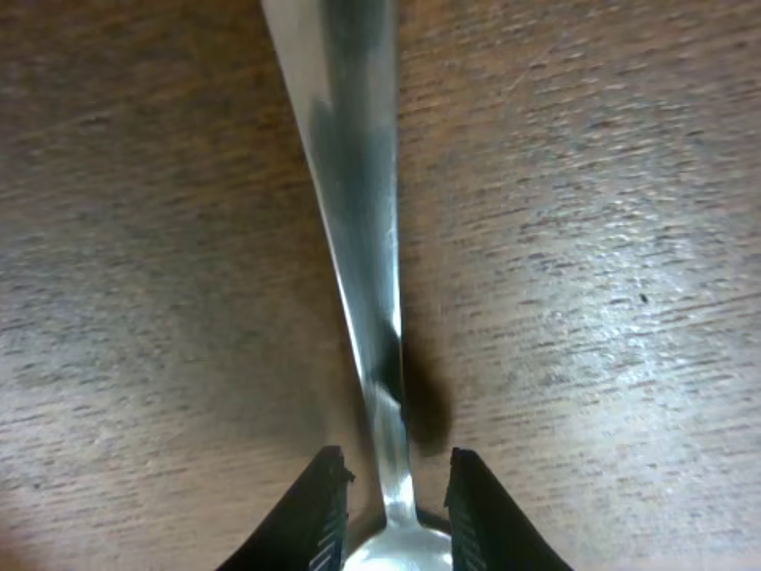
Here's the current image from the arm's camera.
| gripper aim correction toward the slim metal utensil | 0.007 meters to the left, 0.073 meters up |
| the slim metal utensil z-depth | 0.061 meters |
